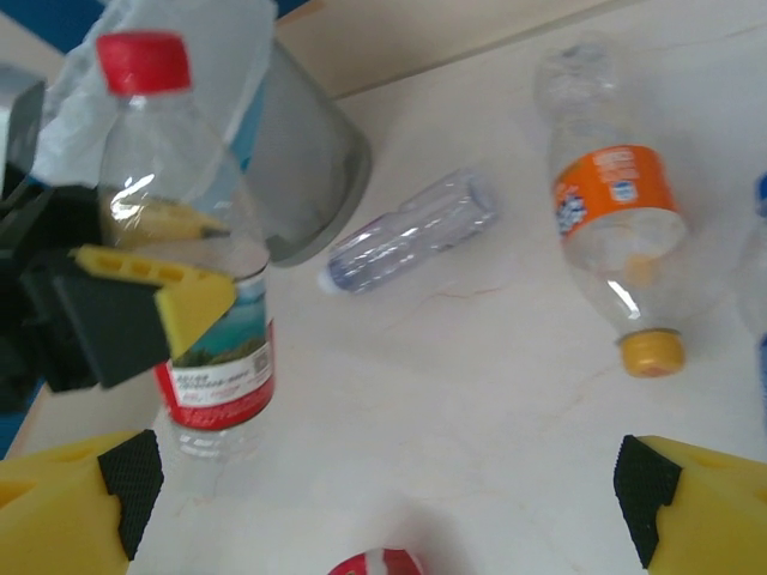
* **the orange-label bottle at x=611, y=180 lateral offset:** Right 0.132 m.
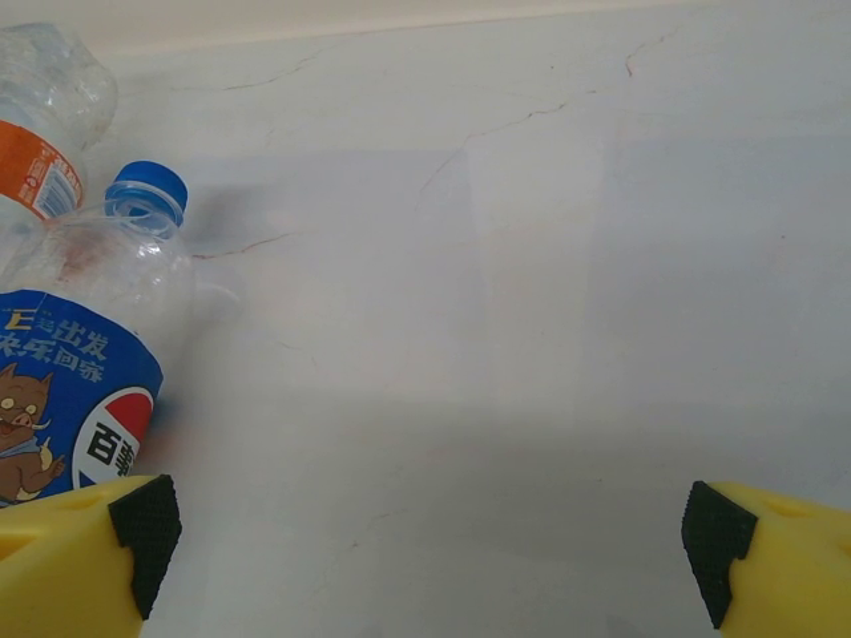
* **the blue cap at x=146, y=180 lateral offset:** Left 0.121 m.
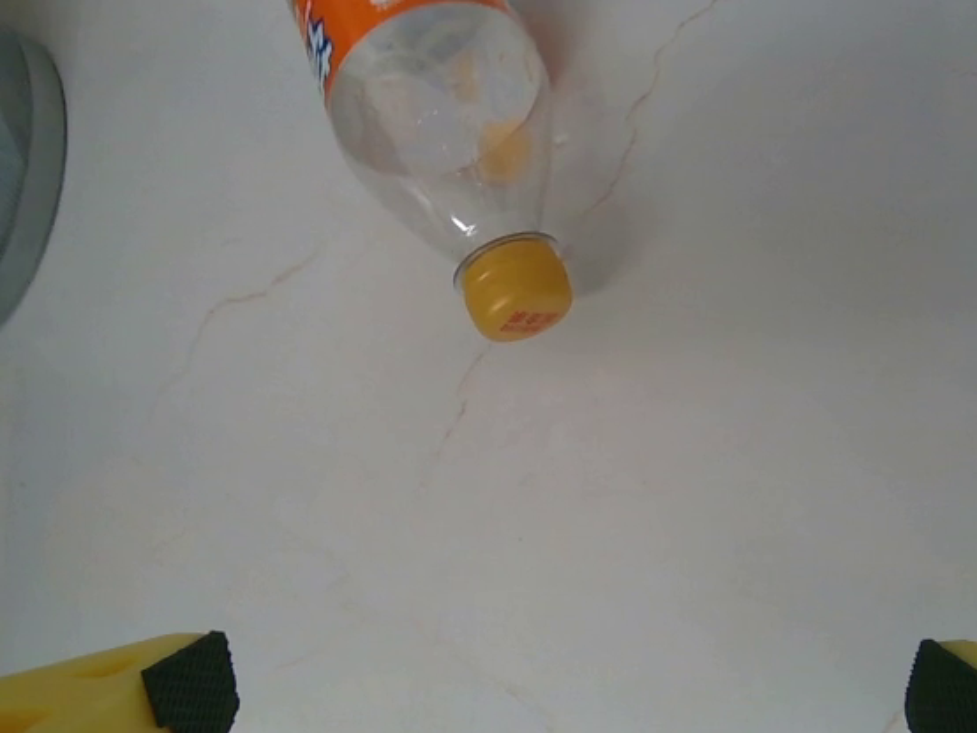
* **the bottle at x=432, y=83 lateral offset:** Left 0.039 m.
